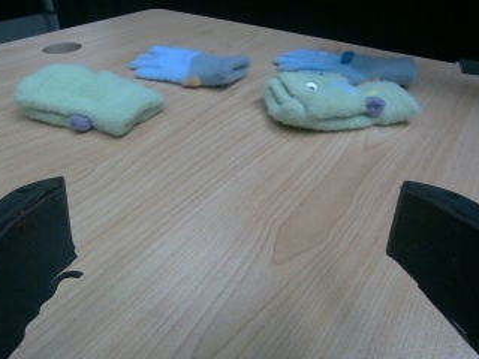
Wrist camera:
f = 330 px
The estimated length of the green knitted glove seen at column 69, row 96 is 4.3 inches.
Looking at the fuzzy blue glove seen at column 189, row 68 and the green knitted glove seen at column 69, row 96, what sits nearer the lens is the green knitted glove.
